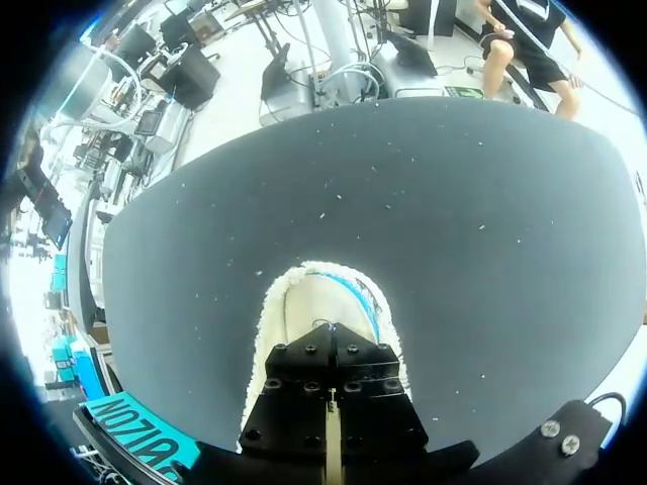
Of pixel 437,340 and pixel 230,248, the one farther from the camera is pixel 230,248.
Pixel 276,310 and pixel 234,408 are 13.3 cm apart.
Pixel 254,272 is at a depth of 18.0 cm.
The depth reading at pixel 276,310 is 13.0 cm.
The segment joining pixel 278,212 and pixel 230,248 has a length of 5.8 cm.
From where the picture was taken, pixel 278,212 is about 19.1 cm away.
